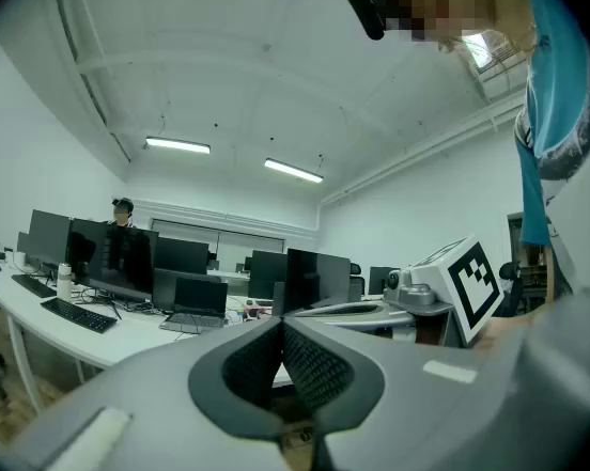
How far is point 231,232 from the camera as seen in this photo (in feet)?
11.980

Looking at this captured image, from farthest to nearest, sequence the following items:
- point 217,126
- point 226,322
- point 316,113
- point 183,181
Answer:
1. point 183,181
2. point 217,126
3. point 316,113
4. point 226,322

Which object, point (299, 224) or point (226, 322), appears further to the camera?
point (299, 224)

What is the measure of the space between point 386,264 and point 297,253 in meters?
2.186

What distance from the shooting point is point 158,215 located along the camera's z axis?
281.2 cm

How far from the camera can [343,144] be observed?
263.9cm

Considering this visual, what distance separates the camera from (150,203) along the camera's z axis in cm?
258.0

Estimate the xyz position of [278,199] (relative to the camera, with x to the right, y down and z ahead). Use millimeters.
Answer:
(-387, -870, 3765)

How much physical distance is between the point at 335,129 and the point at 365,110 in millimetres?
571

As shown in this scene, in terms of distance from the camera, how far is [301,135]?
254.3 centimetres

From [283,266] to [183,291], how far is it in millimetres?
717

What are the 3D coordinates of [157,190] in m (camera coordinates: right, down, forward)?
(-2.945, -1.012, 2.728)

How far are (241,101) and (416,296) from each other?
2899 millimetres

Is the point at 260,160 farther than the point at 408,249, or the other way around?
the point at 260,160

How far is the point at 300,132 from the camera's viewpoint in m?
2.504

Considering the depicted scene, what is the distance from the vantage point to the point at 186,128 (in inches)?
89.68

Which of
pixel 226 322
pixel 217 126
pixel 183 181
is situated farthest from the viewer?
pixel 183 181

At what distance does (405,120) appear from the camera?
6.274 feet

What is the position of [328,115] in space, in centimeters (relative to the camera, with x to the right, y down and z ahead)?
(53.7, -181.8, 213.1)

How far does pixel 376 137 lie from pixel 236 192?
2952 mm

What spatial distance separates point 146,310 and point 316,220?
3836 mm

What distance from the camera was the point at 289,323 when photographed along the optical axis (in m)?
0.097

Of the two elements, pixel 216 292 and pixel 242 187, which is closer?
pixel 216 292
